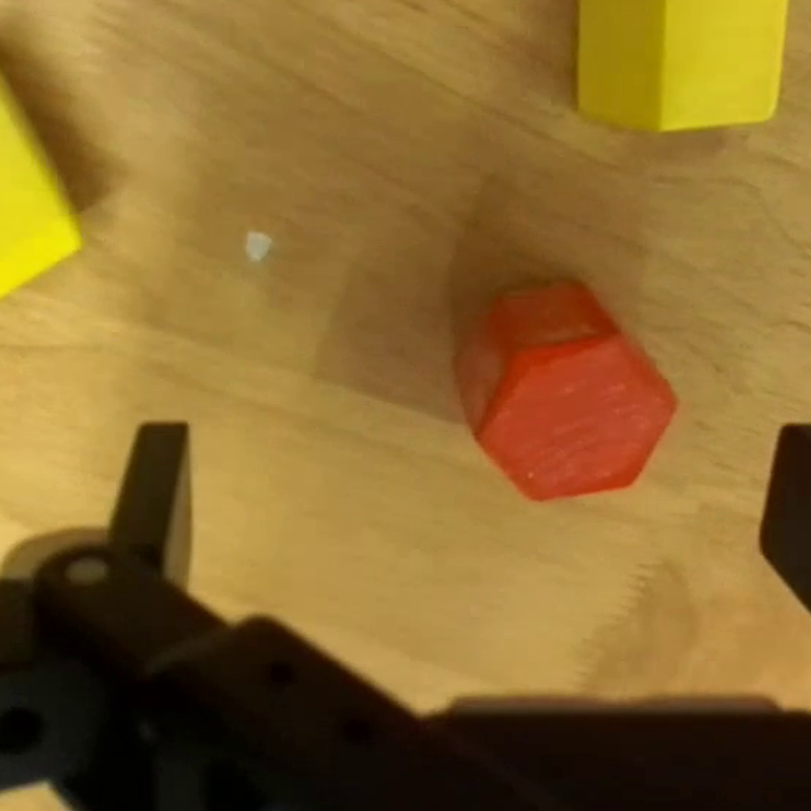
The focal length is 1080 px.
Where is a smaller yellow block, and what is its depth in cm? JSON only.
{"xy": [680, 9], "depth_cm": 16.8}
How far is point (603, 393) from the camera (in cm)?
19.5
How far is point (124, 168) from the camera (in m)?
0.212
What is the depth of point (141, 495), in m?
0.132
